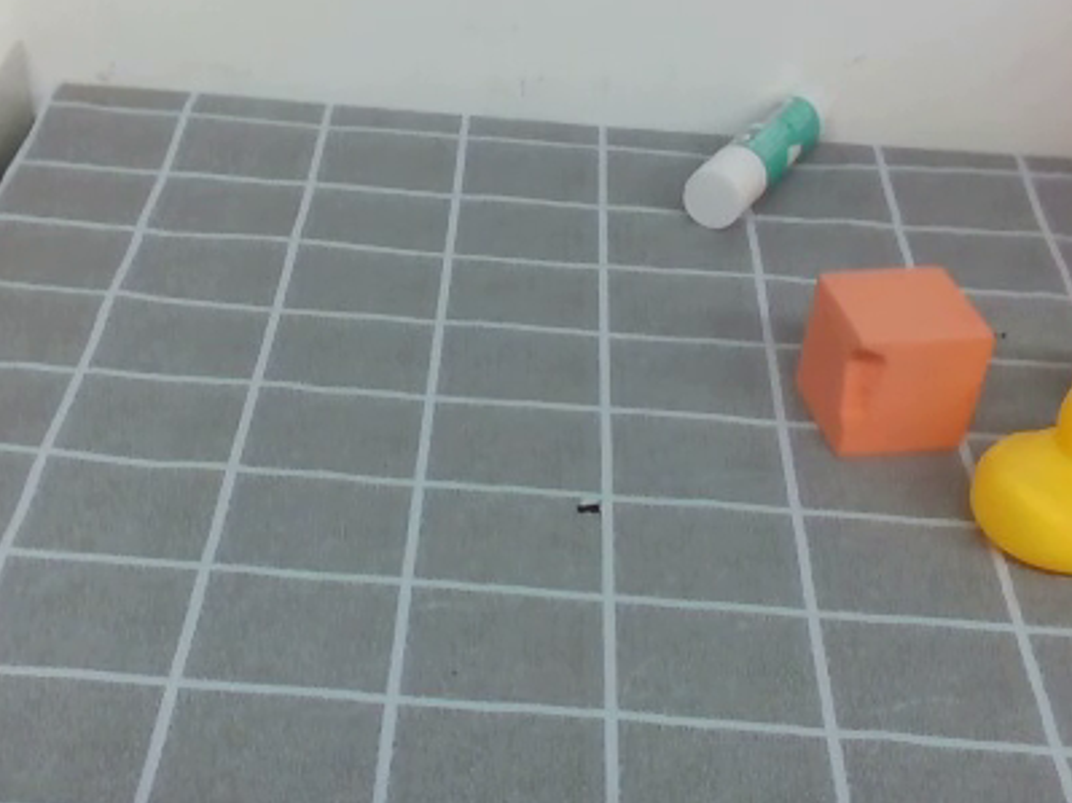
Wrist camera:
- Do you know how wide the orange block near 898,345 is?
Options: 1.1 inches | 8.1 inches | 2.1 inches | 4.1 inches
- 2.1 inches
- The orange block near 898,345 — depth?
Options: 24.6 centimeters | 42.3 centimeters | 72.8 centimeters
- 42.3 centimeters
